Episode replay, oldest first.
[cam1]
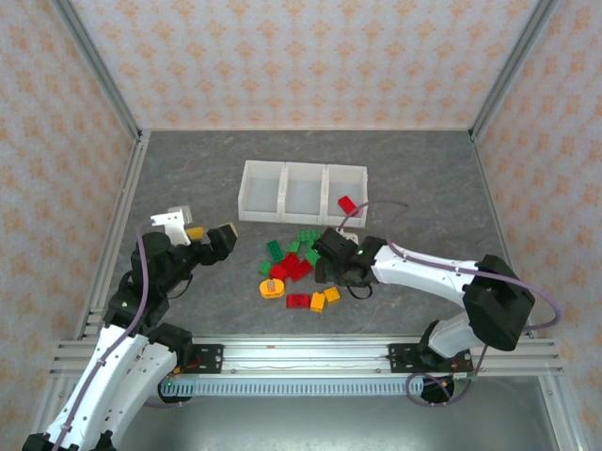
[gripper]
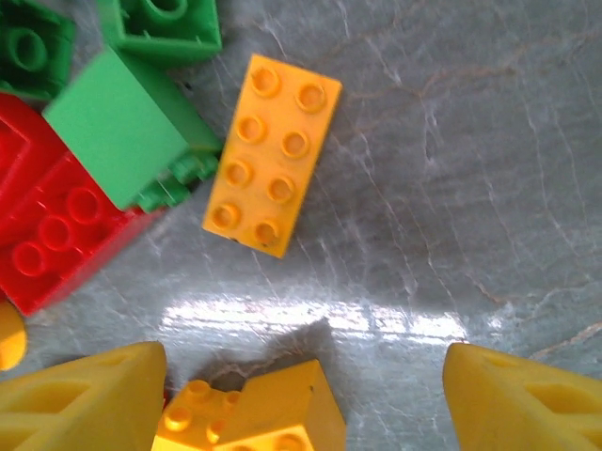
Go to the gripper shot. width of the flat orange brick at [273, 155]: 0.032 metres
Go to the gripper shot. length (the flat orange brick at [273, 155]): 0.063 metres
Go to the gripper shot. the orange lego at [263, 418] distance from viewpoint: 0.119 metres
